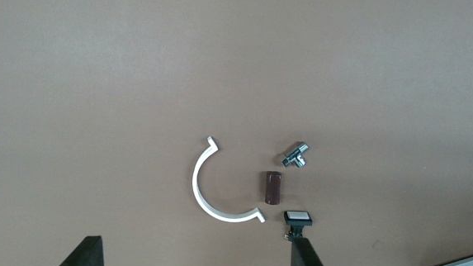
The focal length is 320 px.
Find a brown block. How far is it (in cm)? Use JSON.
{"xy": [271, 187], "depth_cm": 62.2}
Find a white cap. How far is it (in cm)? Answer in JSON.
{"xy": [299, 220], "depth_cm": 62.9}
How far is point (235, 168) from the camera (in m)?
0.644
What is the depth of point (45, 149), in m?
0.640
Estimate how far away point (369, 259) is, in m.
0.671
